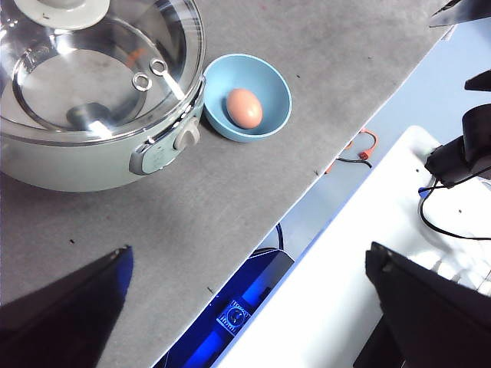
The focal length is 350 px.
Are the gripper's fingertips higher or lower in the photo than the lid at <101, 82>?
In the photo, the gripper's fingertips appear lower than the lid at <101, 82>.
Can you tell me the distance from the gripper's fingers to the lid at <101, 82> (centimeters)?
My estimate: 31 cm.
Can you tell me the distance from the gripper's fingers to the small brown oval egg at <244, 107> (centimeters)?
My estimate: 36 cm.
